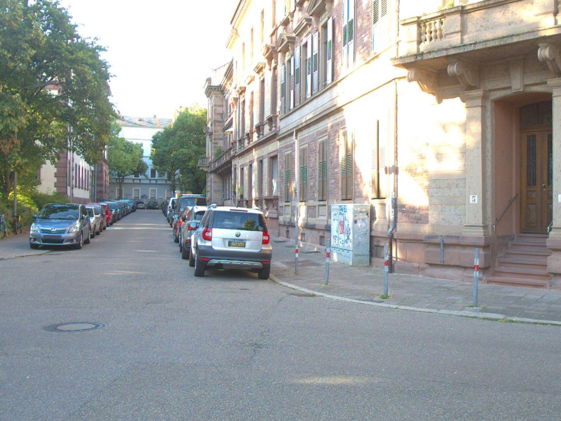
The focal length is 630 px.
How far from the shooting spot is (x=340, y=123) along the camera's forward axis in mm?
20132

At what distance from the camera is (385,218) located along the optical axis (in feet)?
53.8

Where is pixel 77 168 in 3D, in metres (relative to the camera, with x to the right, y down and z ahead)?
(-20.22, -3.99, 63.82)

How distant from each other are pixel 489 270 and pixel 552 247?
163cm

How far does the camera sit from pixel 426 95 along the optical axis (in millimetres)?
14805

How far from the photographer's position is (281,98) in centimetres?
2901

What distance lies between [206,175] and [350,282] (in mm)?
62443

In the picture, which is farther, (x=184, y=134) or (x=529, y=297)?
(x=184, y=134)

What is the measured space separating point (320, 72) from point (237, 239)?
10.0 metres

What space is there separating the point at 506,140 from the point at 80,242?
53.3 ft

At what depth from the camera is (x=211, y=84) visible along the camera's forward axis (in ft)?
217

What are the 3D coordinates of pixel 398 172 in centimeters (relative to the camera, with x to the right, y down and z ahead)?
(291, -90, 1549)

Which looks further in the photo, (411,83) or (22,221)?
(22,221)

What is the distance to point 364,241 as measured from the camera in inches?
669

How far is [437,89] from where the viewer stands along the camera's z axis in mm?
14352

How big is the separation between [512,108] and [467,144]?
1631mm

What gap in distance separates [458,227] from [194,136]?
211ft

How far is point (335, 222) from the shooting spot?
18545 mm

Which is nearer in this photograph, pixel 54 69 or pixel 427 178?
pixel 427 178

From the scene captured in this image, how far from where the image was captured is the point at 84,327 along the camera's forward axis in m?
8.20

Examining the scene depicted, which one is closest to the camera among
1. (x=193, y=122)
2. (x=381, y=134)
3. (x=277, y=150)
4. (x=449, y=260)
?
(x=449, y=260)

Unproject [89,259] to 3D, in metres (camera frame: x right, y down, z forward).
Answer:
(-5.78, 1.41, 19.42)

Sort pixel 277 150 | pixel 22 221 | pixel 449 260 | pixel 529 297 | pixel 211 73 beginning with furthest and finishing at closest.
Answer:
pixel 211 73 → pixel 22 221 → pixel 277 150 → pixel 449 260 → pixel 529 297
